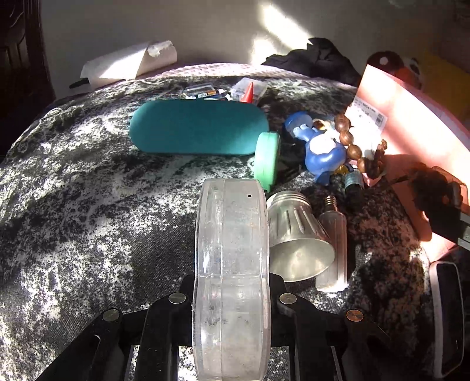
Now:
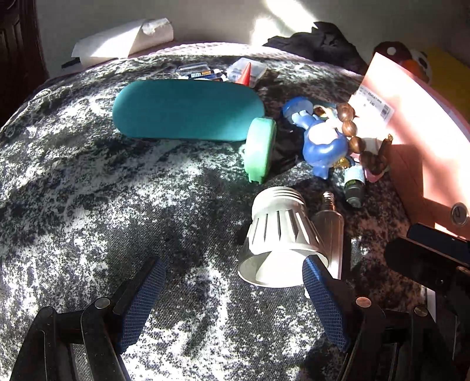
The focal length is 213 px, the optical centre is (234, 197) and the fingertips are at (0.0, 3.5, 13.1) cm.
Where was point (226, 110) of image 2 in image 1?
[235, 127]
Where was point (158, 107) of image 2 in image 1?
[172, 126]
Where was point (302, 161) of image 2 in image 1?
[305, 170]
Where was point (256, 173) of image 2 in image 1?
[265, 182]
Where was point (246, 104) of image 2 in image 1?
[252, 120]
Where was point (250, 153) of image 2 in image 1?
[259, 164]
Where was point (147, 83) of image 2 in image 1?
[160, 104]
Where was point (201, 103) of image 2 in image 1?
[211, 121]
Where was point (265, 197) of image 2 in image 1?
[275, 201]
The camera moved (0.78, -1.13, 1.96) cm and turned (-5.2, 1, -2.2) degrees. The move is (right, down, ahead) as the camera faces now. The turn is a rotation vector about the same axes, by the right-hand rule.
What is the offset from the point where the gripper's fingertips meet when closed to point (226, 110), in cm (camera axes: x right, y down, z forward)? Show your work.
In image 1: (235, 127)
Lens distortion: small
Without the rotation = (235, 127) rotated by (5.2, -1, 2.2) degrees = (234, 105)
Disparity in x = 234 − 226 = 8 px, too small to triangulate
Depth ≈ 19.4 cm
Right of the camera ≈ -0.7 cm
Down from the camera ≈ -8.4 cm
Offset = (right, down, depth) − fingertips = (-0.7, -8.4, 19.4) − (0.0, 3.5, 13.1) = (-0.7, -11.9, 6.3) cm
Between the fingers? no
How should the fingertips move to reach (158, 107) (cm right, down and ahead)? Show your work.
In image 1: (172, 126)
Lens distortion: too large to triangulate
Depth ≈ 18.4 cm
Right of the camera ≈ -7.3 cm
Down from the camera ≈ -8.6 cm
Offset = (right, down, depth) − fingertips = (-7.3, -8.6, 18.4) − (0.0, 3.5, 13.1) = (-7.3, -12.1, 5.3) cm
Between the fingers? no
